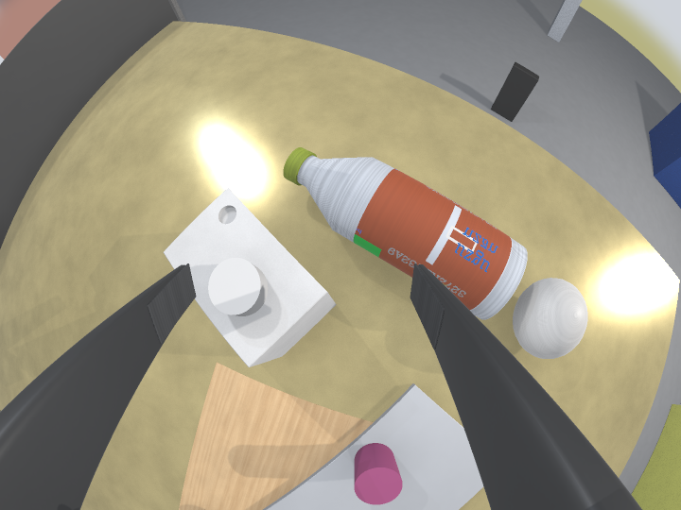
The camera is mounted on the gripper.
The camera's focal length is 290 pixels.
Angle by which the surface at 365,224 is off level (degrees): 49
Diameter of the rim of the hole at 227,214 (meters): 0.013
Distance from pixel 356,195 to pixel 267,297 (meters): 0.088
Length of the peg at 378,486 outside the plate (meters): 0.046
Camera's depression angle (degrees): 75
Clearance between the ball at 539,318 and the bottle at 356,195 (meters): 0.023
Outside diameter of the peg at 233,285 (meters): 0.031
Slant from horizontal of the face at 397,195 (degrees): 2
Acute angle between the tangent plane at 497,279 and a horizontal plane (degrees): 22
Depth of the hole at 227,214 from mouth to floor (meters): 0.003
